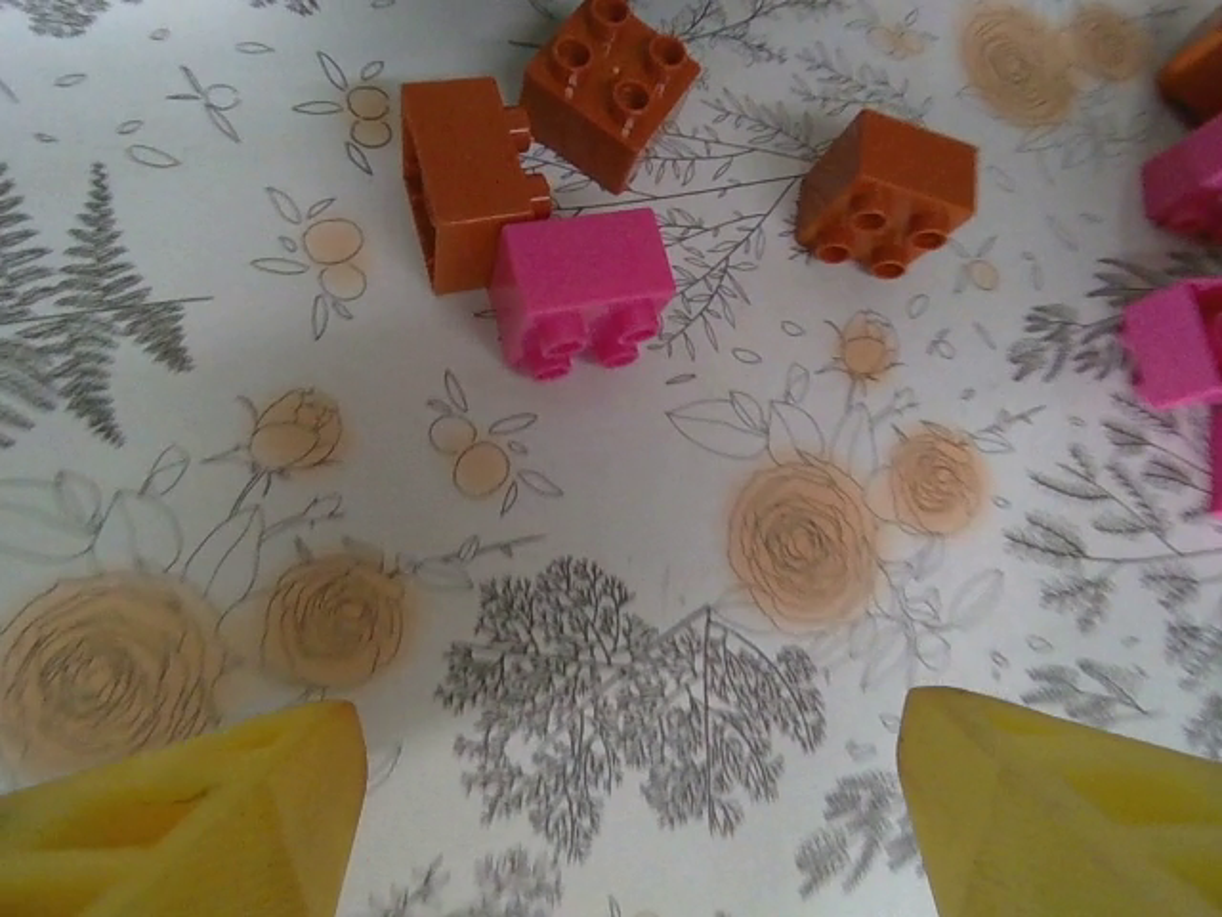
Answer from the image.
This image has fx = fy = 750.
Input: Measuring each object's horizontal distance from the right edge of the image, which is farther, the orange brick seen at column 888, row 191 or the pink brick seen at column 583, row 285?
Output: The pink brick.
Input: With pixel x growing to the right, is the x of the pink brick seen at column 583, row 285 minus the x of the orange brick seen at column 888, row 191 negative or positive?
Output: Negative.
